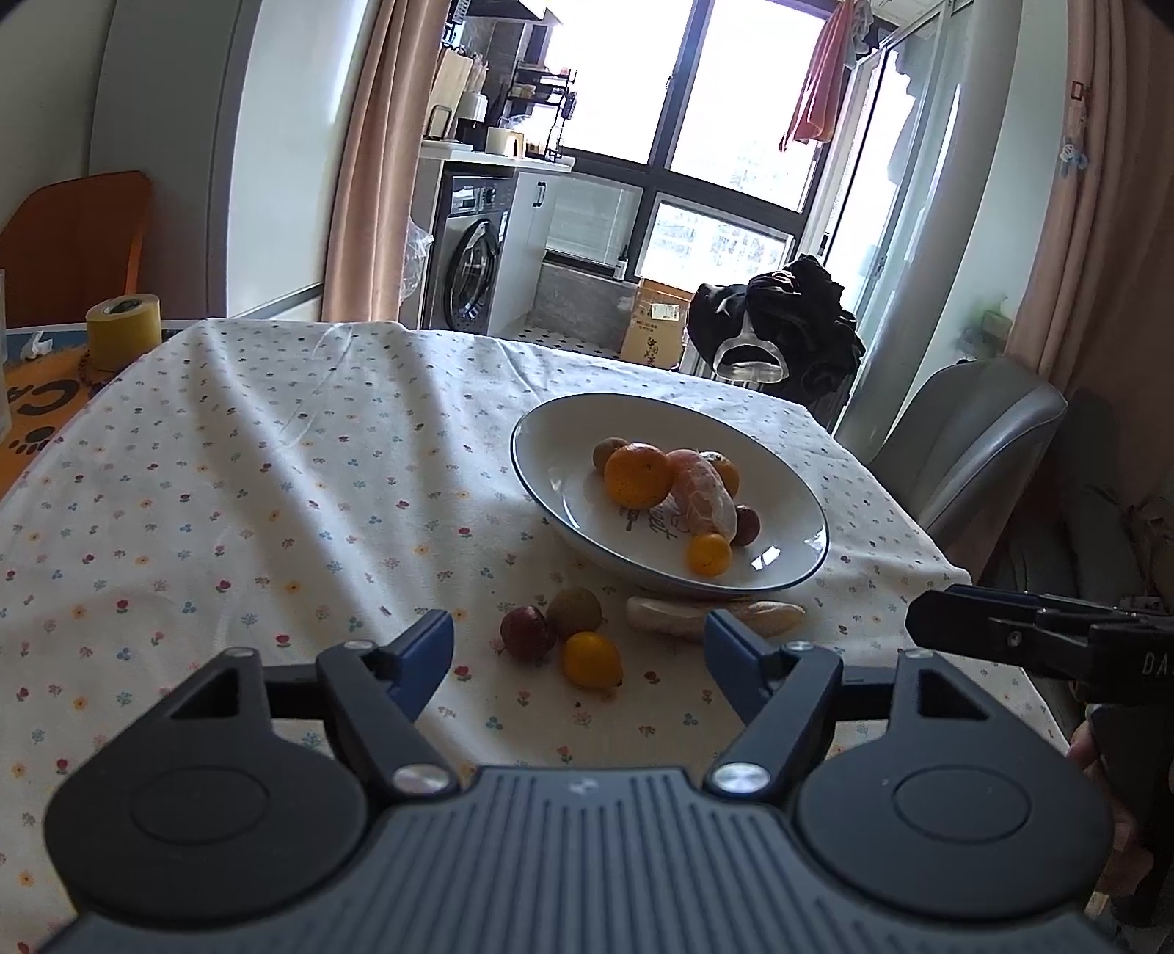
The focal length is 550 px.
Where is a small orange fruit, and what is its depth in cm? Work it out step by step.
Position in the image: (637, 475)
Edges: (604, 476), (673, 476)
Size in pixels = 673 - 604 = 69 px
True size ≈ 4.3 cm
Distance = focal length × true size / size in pixels = 550 × 4.3 / 69 = 34.3 cm
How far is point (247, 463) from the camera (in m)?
0.288
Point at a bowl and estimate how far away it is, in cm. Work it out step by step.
Position in the image: (548, 461)
Edges: (518, 423), (814, 571)
Size in pixels = √((814 - 518)² + (571 - 423)²) = 331 px
True size ≈ 20.2 cm
Distance = focal length × true size / size in pixels = 550 × 20.2 / 331 = 33.6 cm
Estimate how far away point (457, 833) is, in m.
0.048
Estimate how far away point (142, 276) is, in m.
0.755
